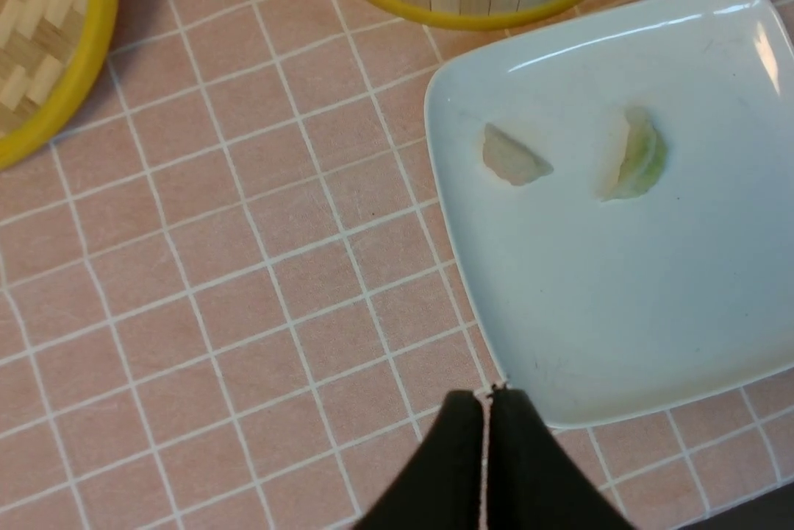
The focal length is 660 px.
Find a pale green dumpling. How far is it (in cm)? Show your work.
Position in the image: (635, 179)
Edge pixels: (626, 198), (651, 120)
Span in the image = √((651 - 626)² + (198 - 120)²) = 82 px
Actual span ≈ 4.9 cm
Depth = focal length × actual span / span in the image = 660 × 4.9 / 82 = 39.4 cm
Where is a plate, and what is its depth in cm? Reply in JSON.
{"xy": [655, 297], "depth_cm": 40.1}
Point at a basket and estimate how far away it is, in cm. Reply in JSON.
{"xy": [54, 30], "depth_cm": 38.1}
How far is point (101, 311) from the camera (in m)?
0.388
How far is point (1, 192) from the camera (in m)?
0.394
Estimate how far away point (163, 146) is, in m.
0.402
